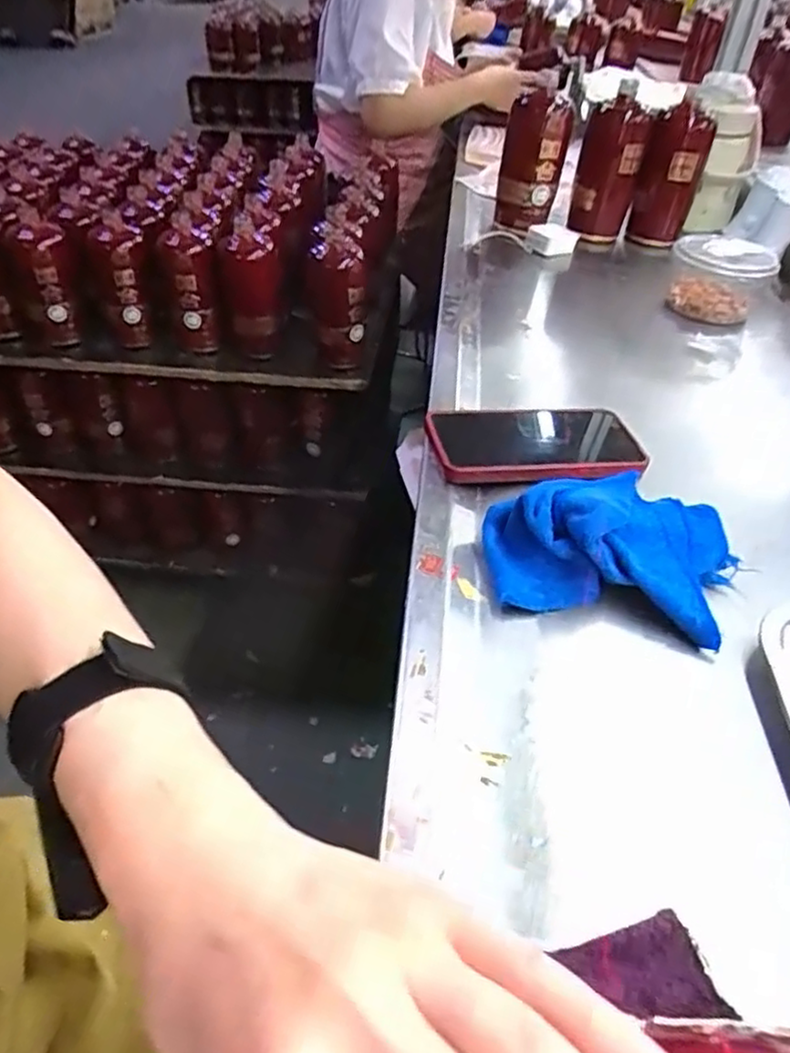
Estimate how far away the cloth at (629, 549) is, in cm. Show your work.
Edges: (483, 518), (737, 570)
Actual size ≈ 16.8 cm
Apparent size = √((737 - 483)² + (570 - 518)²) = 259 px
Focal length ≈ 690 px
Distance from the camera = focal length × actual size / apparent size = 690 × 16.8 / 259 = 44.8 cm
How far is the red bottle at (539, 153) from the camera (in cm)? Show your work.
Edges: (544, 89), (516, 233)
Actual size ≈ 20.0 cm
Apparent size = √((544 - 516)² + (233 - 89)²) = 147 px
Distance from the camera = focal length × actual size / apparent size = 690 × 20.0 / 147 = 93.9 cm
